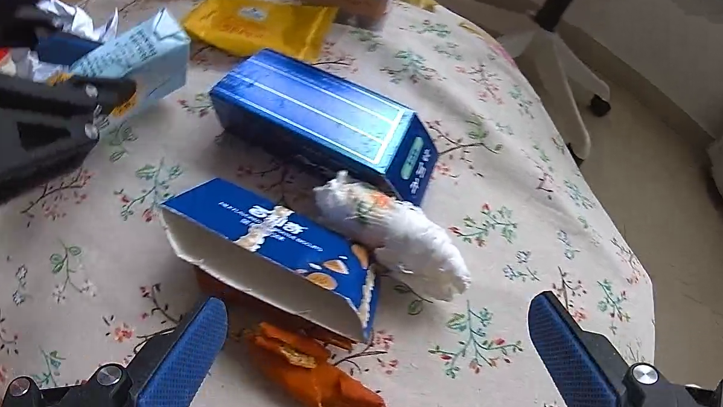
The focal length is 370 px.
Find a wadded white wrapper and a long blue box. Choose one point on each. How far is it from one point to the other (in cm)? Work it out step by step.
Wadded white wrapper: pixel (398, 241), depth ≈ 17.8 cm
Long blue box: pixel (320, 120), depth ≈ 19.7 cm
Offset in the image plane ≈ 7.5 cm
Depth offset = 19.7 − 17.8 = 1.9 cm
Total distance = √(offset in the image plane² + depth offset²) = √(7.5² + 1.9²) = 7.7 cm
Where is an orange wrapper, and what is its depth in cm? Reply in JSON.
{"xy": [314, 374], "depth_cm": 14.9}
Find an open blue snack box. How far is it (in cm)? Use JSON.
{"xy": [271, 253], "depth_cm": 14.5}
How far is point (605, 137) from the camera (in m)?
0.842
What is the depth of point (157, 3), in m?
0.273
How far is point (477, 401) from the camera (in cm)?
17.5
